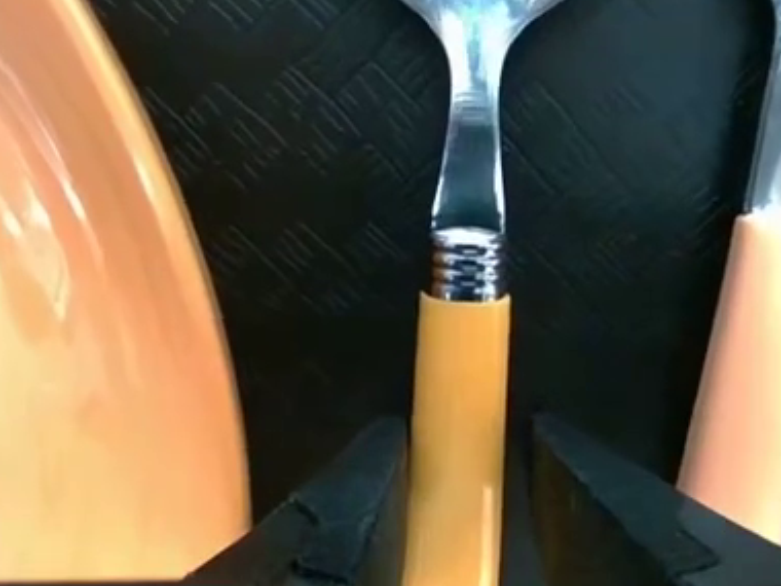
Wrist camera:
1. Looking at the image, how far left or right of the fingertips is the fork at 767,264?
right by 4.0 centimeters
2. How far is the spoon at 463,223 from the end of the gripper fingers?
3.5 centimeters
3. Vertically, in the gripper's view, how far is the fork at 767,264 from the jaws' center line?
up by 3.1 centimeters
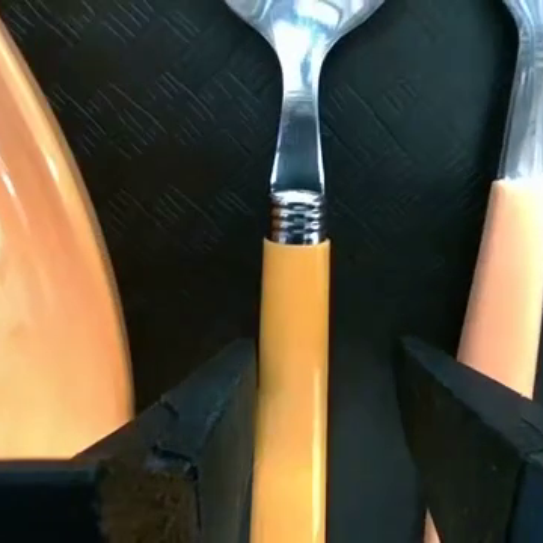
4. Looking at the image, how far left or right of the fingertips is the handle at 294,379?
left by 0.9 centimeters
5. Vertically, in the gripper's view, how far is the handle at 294,379 from the jaws' center line?
down by 0.3 centimeters
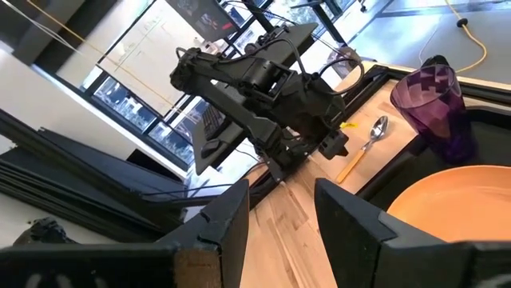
6. Looking at the image, how far left or right of the fingertips is the plate at 455,209?
right by 28.8 centimeters
7. Vertically, in the gripper's view, how far is the plate at 455,209 from the jaws' center line?
down by 17.6 centimeters
